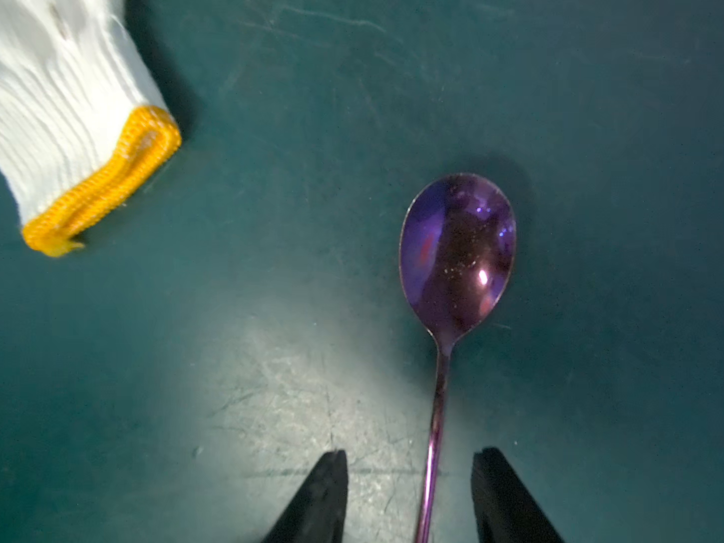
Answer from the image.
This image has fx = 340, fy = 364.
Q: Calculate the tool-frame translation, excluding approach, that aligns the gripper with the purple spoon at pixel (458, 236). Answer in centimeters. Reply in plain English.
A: To line the gripper up with the purple spoon at pixel (458, 236) in its own frame, it should move 1.8 cm right and 5.4 cm up.
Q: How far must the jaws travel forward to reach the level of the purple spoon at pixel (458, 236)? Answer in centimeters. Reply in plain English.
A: The forward distance from the fingertips along the approach axis to the purple spoon at pixel (458, 236) is 4.3 cm.
